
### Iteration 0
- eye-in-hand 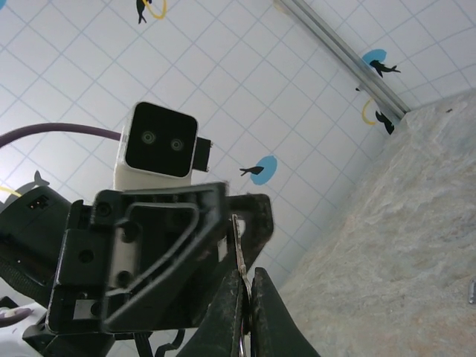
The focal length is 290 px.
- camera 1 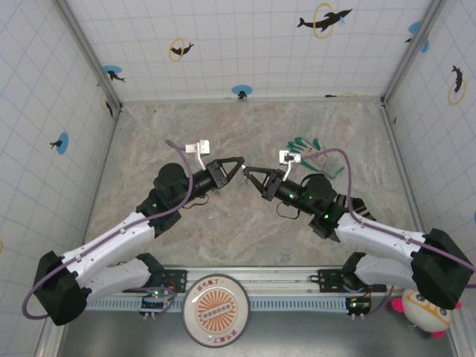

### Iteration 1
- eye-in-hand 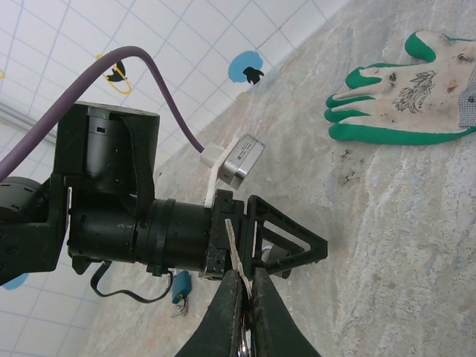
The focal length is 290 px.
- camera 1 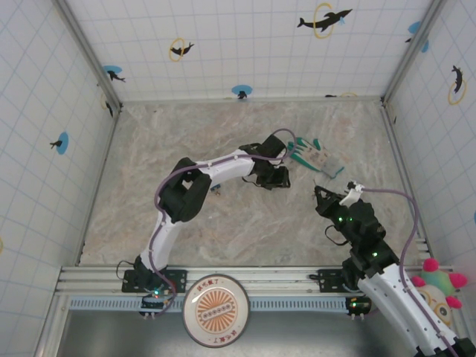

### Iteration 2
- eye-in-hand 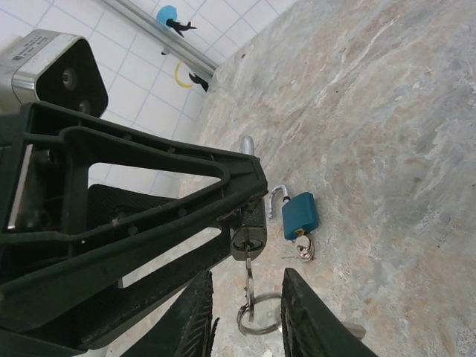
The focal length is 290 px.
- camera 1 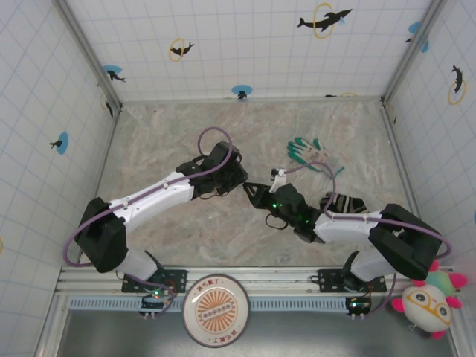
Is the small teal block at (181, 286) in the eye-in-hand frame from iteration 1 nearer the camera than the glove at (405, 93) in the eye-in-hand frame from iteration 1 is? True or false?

false

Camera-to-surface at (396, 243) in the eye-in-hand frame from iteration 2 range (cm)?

20.3 centimetres

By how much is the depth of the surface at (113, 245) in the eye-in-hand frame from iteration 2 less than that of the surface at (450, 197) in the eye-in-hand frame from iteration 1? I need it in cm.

14.4 centimetres

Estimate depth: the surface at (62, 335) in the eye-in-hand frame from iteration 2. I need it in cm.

9.3 centimetres

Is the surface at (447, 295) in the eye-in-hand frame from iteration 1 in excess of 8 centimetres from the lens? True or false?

true

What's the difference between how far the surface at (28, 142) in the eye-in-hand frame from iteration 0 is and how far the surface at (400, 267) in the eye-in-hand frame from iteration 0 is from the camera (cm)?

18.2 centimetres

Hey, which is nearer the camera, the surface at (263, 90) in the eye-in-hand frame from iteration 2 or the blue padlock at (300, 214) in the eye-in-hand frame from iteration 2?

the blue padlock at (300, 214) in the eye-in-hand frame from iteration 2

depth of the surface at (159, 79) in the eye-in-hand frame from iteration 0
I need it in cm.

68.0 centimetres

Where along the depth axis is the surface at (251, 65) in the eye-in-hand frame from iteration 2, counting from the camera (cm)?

57.7 centimetres

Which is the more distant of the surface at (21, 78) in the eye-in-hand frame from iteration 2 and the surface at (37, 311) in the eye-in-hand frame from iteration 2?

the surface at (21, 78) in the eye-in-hand frame from iteration 2

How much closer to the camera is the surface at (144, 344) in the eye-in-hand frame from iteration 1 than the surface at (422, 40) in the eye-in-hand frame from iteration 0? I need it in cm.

15.9 centimetres

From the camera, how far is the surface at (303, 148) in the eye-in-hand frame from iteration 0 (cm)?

75.7 centimetres

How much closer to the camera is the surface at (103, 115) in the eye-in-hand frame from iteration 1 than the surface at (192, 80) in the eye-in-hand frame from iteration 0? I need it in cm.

49.8 centimetres

